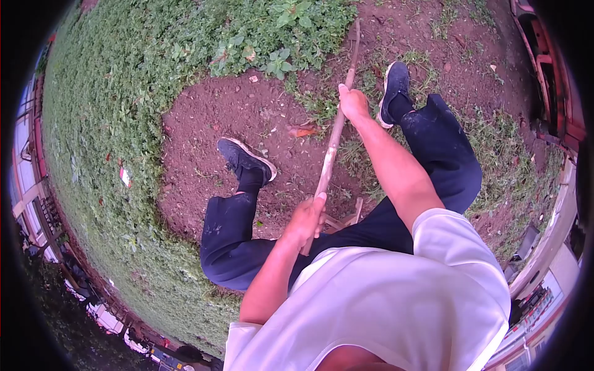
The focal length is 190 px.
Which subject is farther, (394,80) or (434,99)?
(394,80)

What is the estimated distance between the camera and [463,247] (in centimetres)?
15.6

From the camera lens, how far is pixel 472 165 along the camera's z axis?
0.259 meters

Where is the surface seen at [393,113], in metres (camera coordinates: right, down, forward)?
(0.310, -0.238, 0.556)

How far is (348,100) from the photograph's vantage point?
0.428 metres

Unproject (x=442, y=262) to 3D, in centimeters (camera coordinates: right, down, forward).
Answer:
(16.6, 9.2, 16.3)

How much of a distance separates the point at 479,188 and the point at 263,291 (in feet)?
1.661

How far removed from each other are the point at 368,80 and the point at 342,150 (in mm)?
295

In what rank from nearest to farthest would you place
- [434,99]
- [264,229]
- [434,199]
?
[434,199]
[434,99]
[264,229]

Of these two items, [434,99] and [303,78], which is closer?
[434,99]

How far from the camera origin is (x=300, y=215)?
394 mm

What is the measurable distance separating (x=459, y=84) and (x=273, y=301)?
106.6 cm

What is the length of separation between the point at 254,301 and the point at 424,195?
377mm

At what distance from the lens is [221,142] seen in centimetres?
68.2

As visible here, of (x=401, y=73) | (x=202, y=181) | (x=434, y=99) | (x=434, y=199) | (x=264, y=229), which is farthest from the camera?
(x=264, y=229)

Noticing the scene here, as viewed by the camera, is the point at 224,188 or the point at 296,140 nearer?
the point at 296,140

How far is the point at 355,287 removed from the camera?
9.63 inches

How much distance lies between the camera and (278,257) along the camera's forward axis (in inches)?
14.11

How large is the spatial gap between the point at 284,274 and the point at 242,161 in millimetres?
448

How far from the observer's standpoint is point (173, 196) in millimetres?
923

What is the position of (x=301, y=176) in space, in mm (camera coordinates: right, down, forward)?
(1, -30, 788)

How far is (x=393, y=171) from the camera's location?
0.330 m

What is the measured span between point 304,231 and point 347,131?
0.469m
